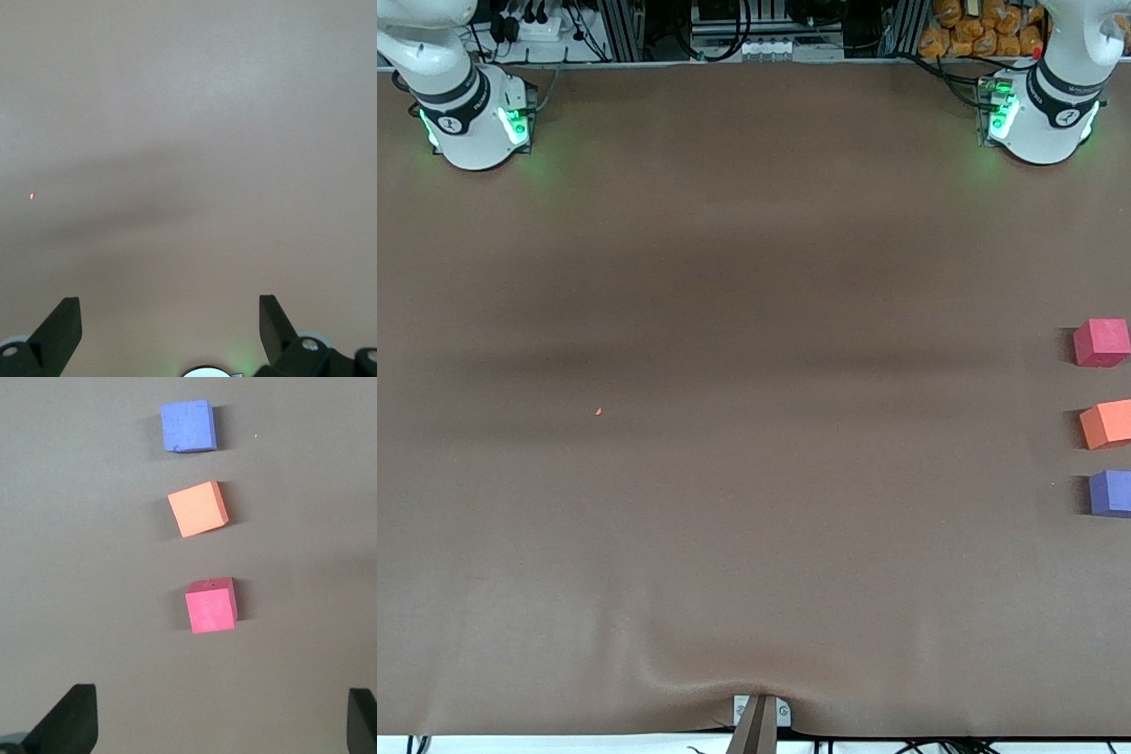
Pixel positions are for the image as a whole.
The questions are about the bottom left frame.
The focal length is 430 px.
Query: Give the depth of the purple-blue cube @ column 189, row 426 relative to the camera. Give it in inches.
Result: 21.3 in.
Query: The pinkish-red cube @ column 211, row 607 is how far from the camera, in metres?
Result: The pinkish-red cube @ column 211, row 607 sits about 0.591 m away.
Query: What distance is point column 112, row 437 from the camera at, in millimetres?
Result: I'd say 620 mm.
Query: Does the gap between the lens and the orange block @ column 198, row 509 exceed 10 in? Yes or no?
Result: Yes
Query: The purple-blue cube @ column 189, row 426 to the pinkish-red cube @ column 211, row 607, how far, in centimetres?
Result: Around 24.1 cm, point to point.
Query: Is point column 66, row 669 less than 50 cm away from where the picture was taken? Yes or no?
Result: No
